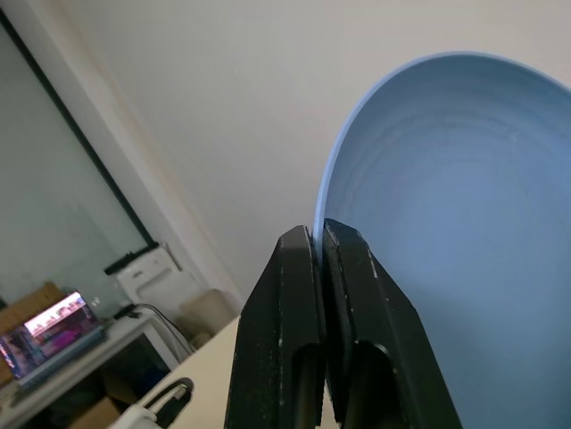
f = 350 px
(1) Work out how far the spot at pixel column 450, row 83 is from the camera's viewpoint. Reply in plain English.
Solution: Roughly 13.8 centimeters from the viewpoint.
(2) Give the 3D distance separating the light blue round matte plate at column 446, row 224 and the spot at pixel column 450, row 83. Reply in plain English.
Solution: About 5.6 centimeters, straight-line.
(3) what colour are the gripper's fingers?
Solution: black
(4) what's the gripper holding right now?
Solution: a blue plate or shallow dish, by its rim
(5) Let me know the depth of the spot at pixel column 451, row 112. Reply in plain English.
Solution: Depth: 14.2 centimeters.
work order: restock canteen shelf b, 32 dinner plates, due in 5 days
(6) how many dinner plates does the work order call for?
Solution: 32 dinner plates
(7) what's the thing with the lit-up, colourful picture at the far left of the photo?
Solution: a screen, looks like a laptop
(8) From the camera, how far is the light blue round matte plate at column 446, row 224? Reply in plain English.
Solution: Its depth is about 13.6 centimeters.
